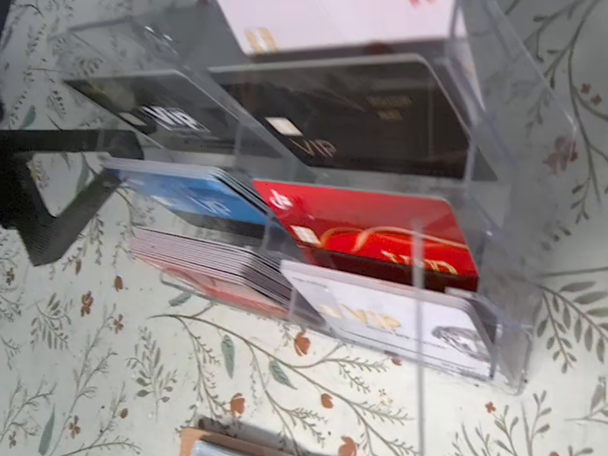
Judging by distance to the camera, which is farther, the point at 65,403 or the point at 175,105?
the point at 65,403

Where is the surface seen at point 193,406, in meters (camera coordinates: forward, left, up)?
(0.315, 0.059, -0.097)

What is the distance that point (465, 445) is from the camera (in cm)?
19.6

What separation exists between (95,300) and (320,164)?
27.0cm

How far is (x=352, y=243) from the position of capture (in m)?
0.175

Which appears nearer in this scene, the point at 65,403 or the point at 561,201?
the point at 561,201

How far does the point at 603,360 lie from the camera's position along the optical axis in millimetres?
165

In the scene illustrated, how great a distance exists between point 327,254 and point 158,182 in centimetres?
9.6

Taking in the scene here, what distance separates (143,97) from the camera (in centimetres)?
23.8

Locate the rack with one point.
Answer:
[508,314]

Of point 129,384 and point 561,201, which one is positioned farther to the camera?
point 129,384

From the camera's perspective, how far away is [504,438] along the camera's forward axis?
0.607ft

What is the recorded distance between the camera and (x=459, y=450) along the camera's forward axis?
0.648ft

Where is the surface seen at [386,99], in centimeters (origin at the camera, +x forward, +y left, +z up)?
(15.3, -2.5, 3.4)

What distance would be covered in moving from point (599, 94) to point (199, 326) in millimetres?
244

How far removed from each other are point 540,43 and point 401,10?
0.106 metres

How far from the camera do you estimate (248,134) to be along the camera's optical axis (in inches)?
8.09

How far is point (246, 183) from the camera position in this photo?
0.669ft
